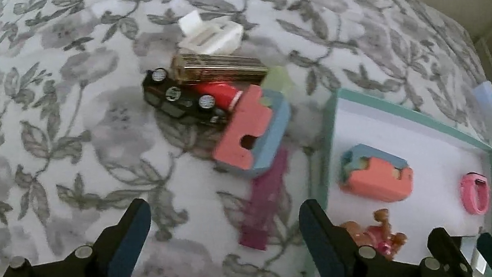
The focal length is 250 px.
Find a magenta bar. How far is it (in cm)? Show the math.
Position in the image: (265, 204)
Edges: (248, 247), (281, 145)
Size in the image = √((281 − 248)² + (247 − 145)²) = 107 px
True size ≈ 8.2 cm
Distance from the camera = focal length × true size ÷ size in the image = 250 × 8.2 ÷ 107 = 19.2 cm
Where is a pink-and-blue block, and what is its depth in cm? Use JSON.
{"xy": [253, 140], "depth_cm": 17.5}
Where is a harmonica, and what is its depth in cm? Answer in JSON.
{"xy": [220, 65], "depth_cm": 18.4}
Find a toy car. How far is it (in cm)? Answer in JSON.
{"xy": [184, 99], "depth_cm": 17.7}
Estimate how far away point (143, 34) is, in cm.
23.3
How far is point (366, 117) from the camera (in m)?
0.209
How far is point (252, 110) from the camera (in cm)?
18.5
